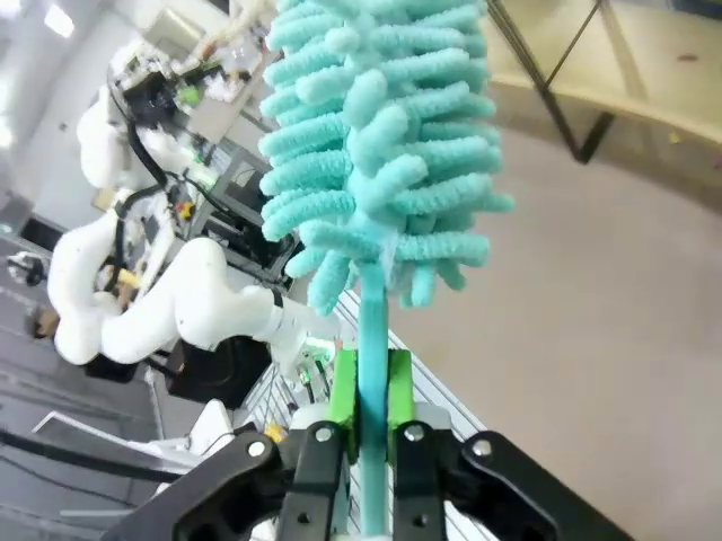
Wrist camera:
Distance from camera: which is greater, the point at (182, 47) or the point at (670, 133)? Tell me briefly.
Answer:
Farther: the point at (182, 47)
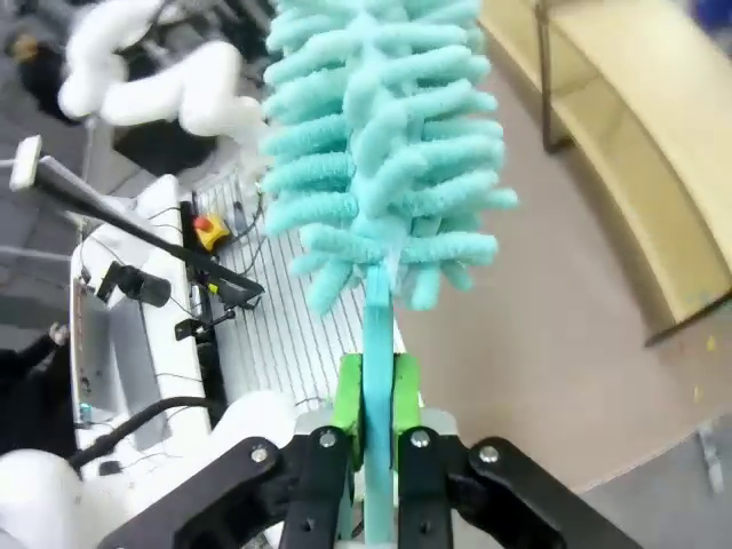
Distance from camera: which is greater, the point at (323, 499) or the point at (524, 353)? Tell me briefly.
Answer:
Farther: the point at (524, 353)
